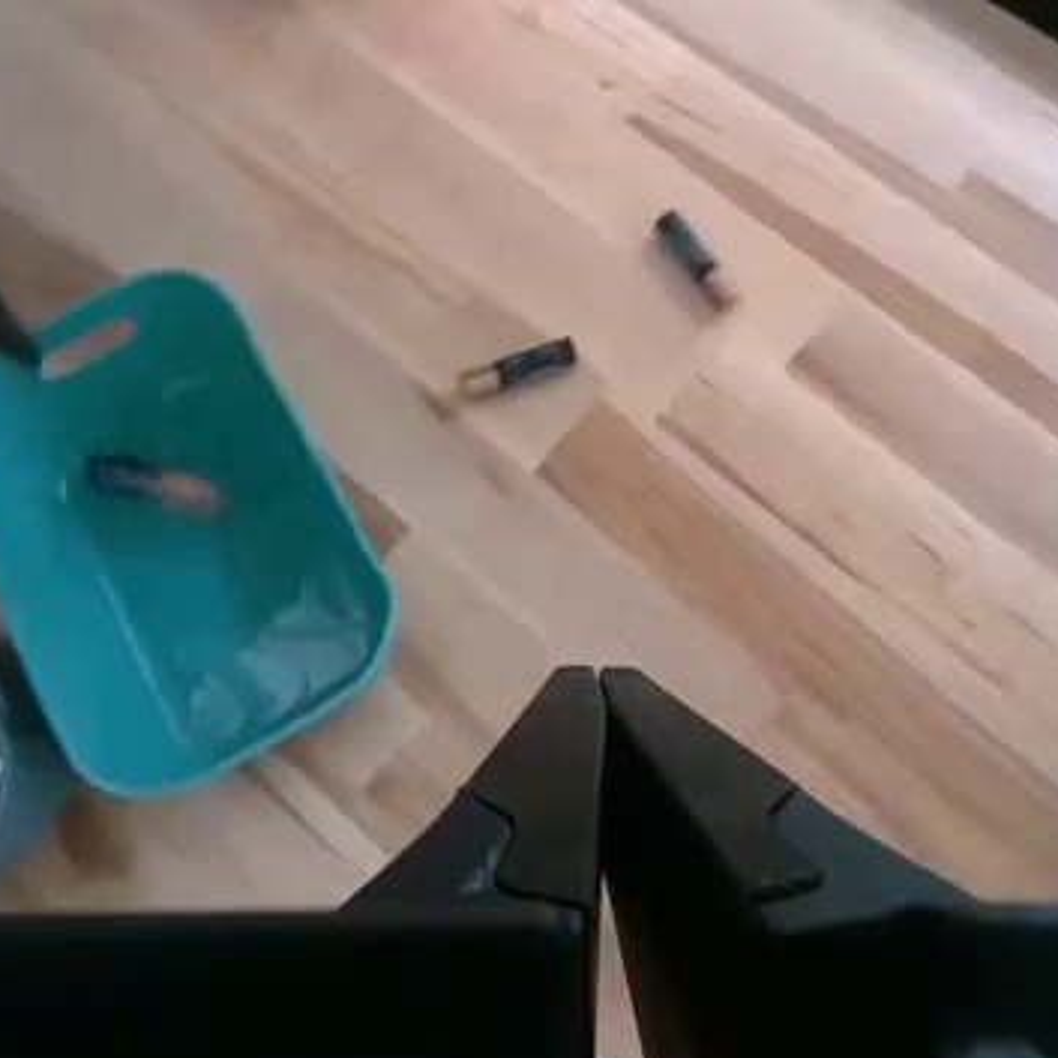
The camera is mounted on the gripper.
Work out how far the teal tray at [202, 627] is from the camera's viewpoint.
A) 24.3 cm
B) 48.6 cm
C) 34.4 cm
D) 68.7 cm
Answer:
C
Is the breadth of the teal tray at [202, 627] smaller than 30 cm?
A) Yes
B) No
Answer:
A
